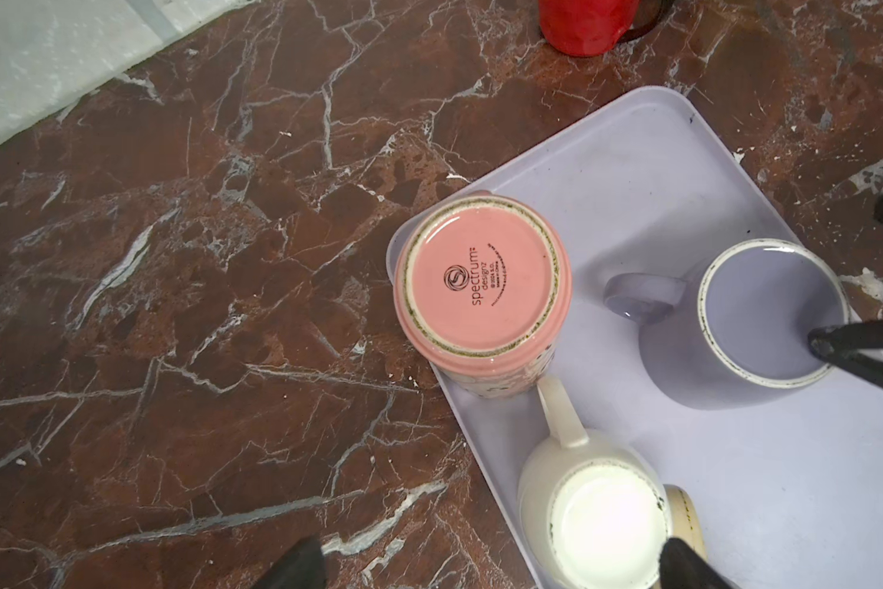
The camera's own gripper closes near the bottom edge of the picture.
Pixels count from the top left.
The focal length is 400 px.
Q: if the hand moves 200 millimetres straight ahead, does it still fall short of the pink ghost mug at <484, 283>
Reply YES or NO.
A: NO
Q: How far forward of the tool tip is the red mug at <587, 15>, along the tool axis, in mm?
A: about 319 millimetres
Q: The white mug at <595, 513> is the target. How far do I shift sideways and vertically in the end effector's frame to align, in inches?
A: 1.7 inches to the right; 2.1 inches down
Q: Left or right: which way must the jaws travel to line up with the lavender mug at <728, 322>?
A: right
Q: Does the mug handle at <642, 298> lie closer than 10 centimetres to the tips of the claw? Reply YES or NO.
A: NO
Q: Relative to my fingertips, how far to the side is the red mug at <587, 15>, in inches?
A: 3.0 inches to the right
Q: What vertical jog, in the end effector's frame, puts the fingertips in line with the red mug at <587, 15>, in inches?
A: 6.2 inches up
